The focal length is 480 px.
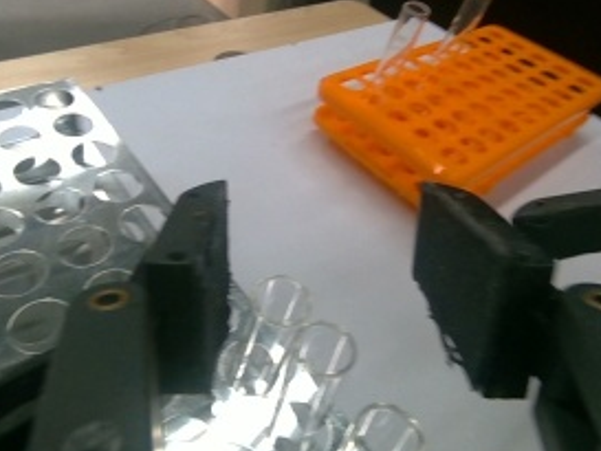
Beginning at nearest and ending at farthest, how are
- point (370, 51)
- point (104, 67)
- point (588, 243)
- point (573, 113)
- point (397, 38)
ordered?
point (588, 243)
point (397, 38)
point (573, 113)
point (104, 67)
point (370, 51)

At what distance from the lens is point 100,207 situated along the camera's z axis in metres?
0.181

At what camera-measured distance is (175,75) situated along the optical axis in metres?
0.389

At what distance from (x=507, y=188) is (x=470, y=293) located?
31.1cm

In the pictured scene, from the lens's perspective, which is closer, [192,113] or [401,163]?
[401,163]

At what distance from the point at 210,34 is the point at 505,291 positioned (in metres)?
0.488

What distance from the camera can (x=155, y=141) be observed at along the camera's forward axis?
1.071 ft

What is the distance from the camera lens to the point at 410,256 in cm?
29.9

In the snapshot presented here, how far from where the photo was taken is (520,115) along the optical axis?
1.154 ft

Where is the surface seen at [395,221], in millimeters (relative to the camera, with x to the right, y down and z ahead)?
(62, -3, 318)

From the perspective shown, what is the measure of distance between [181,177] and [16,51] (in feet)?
5.510

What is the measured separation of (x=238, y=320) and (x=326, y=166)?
203 mm

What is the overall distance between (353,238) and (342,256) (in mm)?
18

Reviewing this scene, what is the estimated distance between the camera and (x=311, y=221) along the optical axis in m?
0.304

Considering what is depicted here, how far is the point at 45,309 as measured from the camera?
0.147 meters

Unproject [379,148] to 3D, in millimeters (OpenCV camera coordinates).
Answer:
(54, -53, 331)

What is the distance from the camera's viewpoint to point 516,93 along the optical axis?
37.3 centimetres

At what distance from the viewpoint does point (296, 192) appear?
1.047 ft

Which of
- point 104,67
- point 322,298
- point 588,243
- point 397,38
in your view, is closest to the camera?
point 588,243

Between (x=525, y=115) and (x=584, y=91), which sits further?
(x=584, y=91)

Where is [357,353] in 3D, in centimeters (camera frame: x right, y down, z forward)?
(2.9, 6.4, 24.5)
